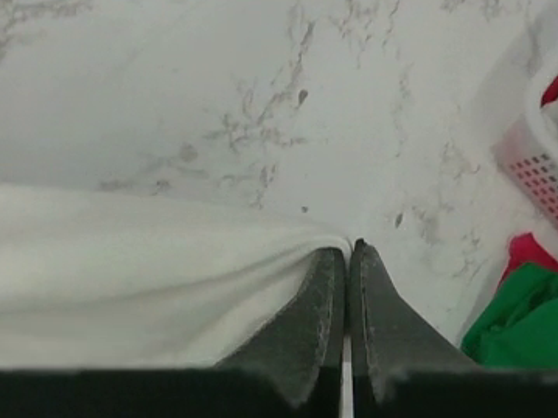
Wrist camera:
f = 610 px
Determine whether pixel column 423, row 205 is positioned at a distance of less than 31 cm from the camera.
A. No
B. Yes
A

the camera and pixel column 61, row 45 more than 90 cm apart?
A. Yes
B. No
B

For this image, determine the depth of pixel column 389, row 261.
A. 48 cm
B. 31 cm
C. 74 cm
A

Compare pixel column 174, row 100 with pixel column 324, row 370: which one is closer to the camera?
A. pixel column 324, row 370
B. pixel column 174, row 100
A

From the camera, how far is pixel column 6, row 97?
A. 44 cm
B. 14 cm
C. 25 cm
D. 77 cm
A

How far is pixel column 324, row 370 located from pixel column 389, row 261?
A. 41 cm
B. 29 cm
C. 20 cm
A

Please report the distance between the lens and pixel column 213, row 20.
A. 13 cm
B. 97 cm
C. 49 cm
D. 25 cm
C

